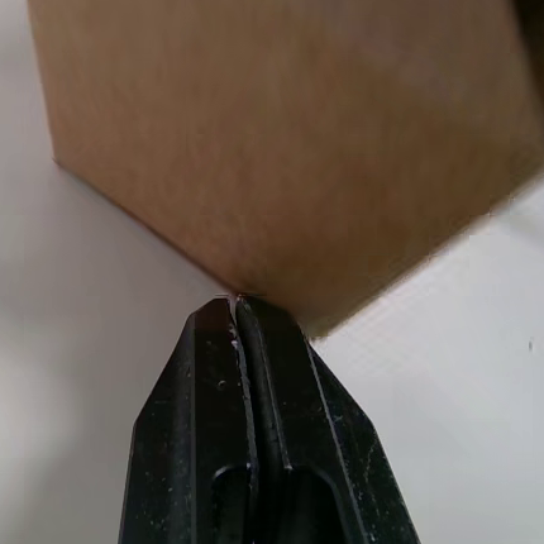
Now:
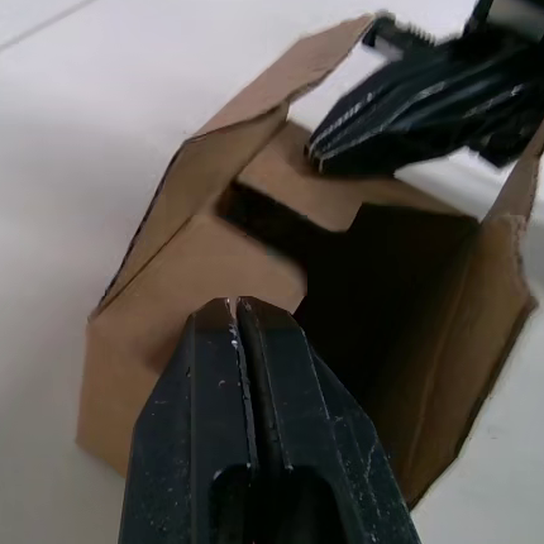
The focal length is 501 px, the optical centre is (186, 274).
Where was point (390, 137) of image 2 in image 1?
out of view
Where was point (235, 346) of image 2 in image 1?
on the gripper
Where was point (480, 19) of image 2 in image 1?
out of view
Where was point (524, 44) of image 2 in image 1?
out of view
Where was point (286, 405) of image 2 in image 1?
on the gripper
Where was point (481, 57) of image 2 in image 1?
out of view
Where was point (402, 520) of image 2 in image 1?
on the gripper
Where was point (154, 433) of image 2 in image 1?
on the gripper
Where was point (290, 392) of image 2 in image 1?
on the gripper
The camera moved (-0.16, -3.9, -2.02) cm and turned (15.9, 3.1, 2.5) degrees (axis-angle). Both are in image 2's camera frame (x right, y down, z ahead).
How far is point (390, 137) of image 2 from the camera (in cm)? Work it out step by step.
In image 1: out of view, so can't triangulate
Depth ≈ 13.6 cm
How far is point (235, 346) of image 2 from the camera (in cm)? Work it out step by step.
In image 1: it moves with the camera, so can't triangulate
Depth ≈ 7.4 cm
